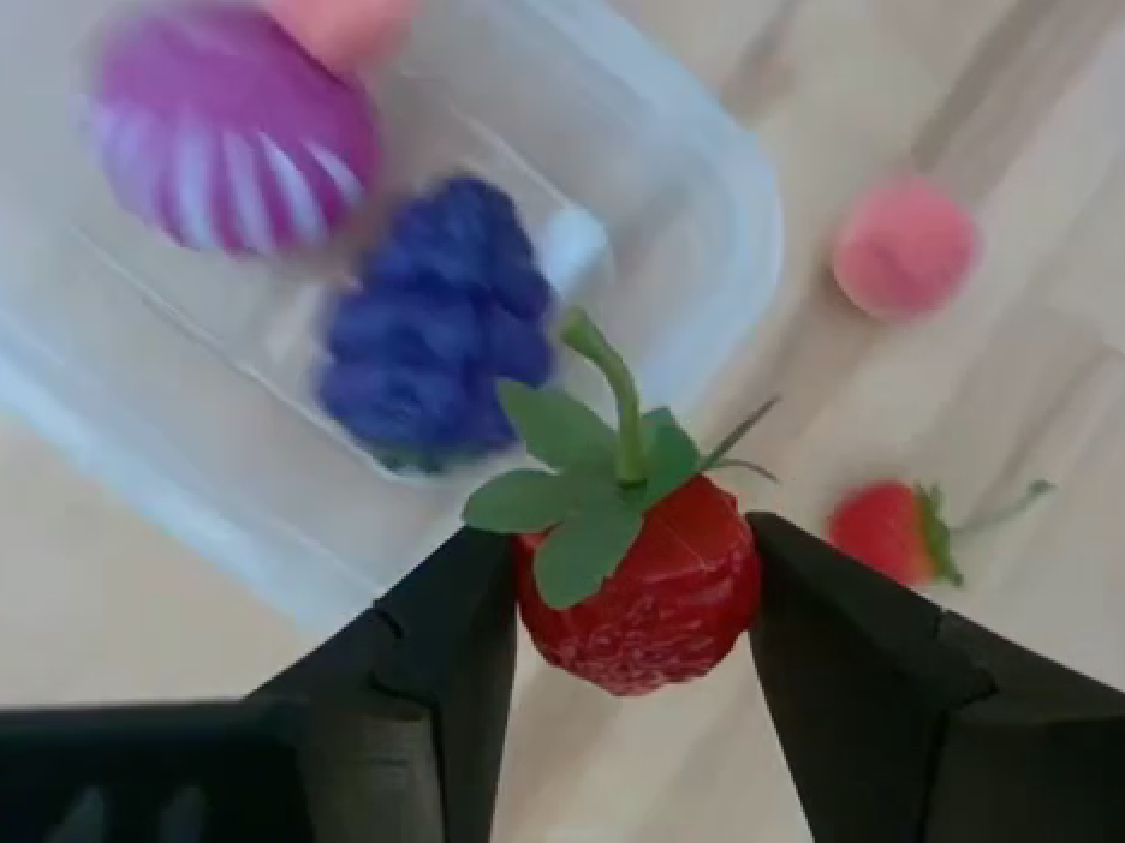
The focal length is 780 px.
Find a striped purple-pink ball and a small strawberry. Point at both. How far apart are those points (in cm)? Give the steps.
Striped purple-pink ball: at (231, 130), depth ≈ 14.0 cm
Small strawberry: at (888, 529), depth ≈ 18.8 cm
Difference in the image plane ≈ 15.9 cm
Depth difference = 18.8 − 14.0 = 4.8 cm
Total distance = √(difference in the image plane² + depth difference²) = √(15.9² + 4.8²) = 16.6 cm
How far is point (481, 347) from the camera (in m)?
0.151
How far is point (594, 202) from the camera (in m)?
0.194
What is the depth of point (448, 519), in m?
0.196
